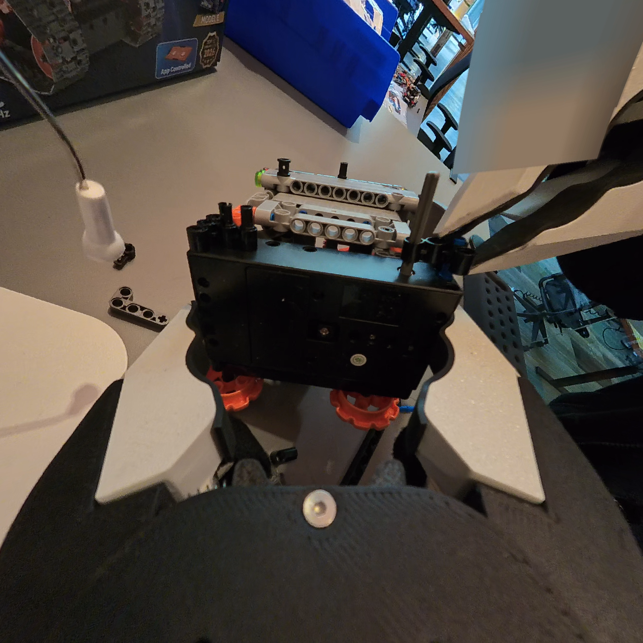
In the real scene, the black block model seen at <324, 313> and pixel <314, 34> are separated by 39.7 cm, point to point.
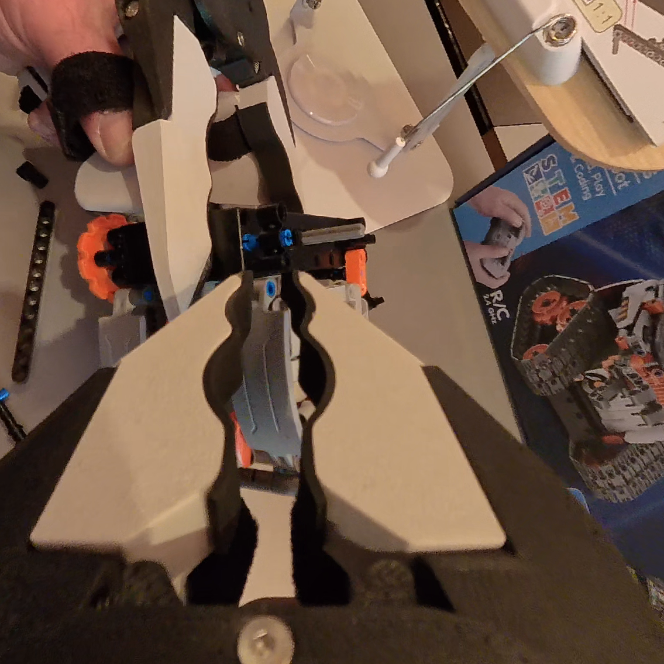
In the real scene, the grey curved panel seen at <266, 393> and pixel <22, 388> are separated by 15.5 cm, point to point.
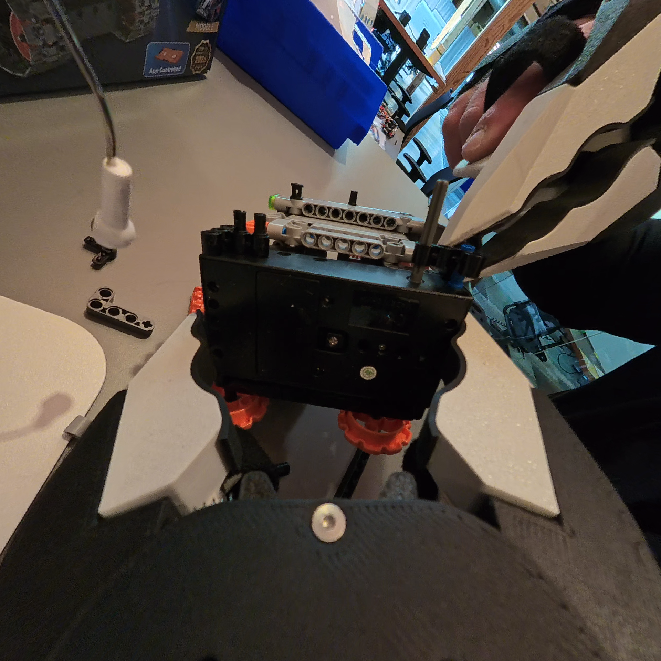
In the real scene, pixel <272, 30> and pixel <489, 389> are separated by 45.0 cm, point to point.
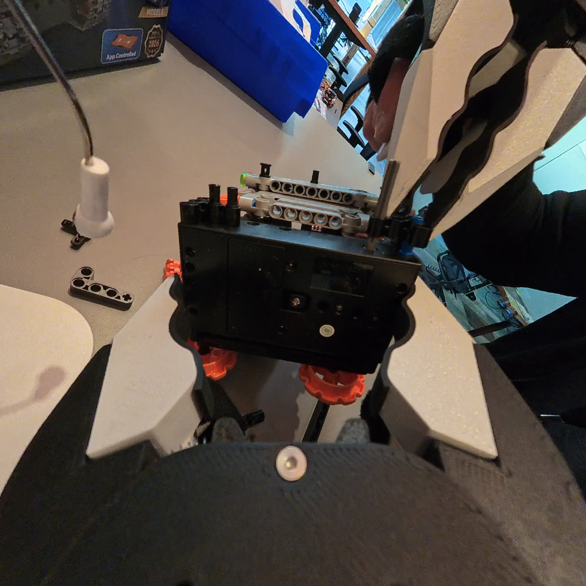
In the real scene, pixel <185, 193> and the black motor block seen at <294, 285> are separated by 17.3 cm, point to point.
